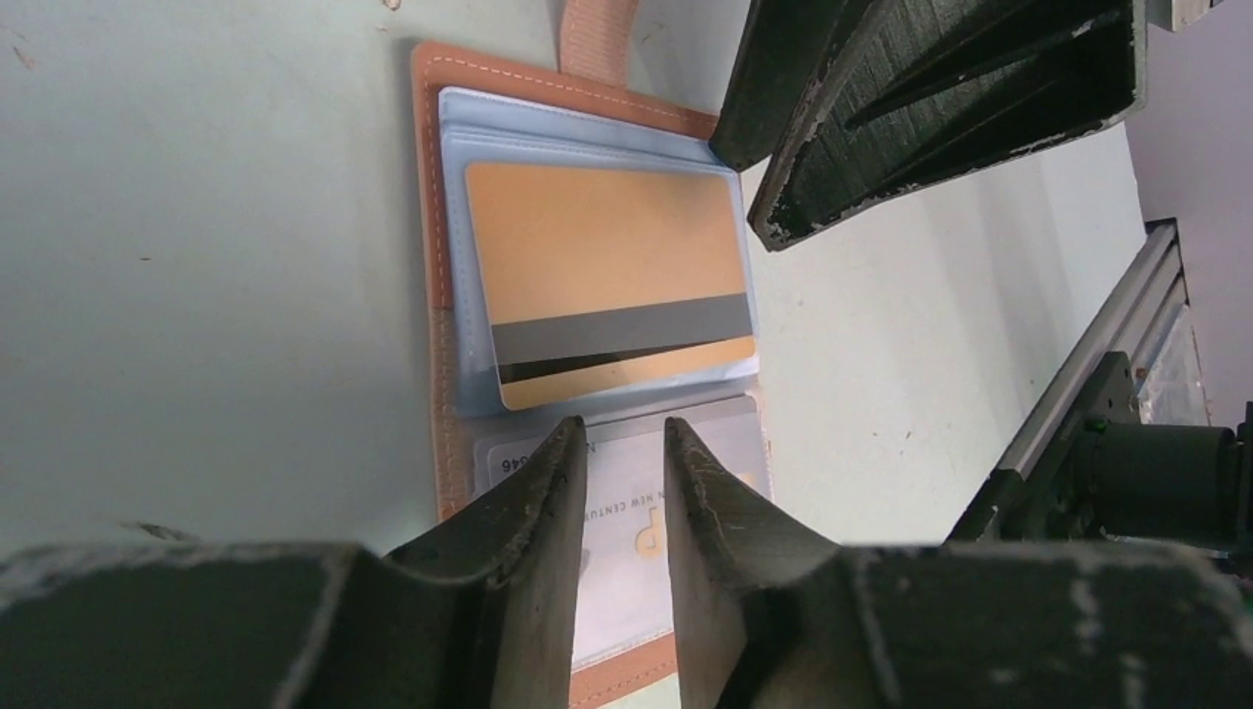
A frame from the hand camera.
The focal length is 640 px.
[request] Looking at the card @ 610,266, how wide is it? Reply in plain English.
[reply] About 5.4 cm.
[request] Need depth of the card @ 610,266 from the camera. Reply in plain English.
[reply] Estimated at 15.7 cm.
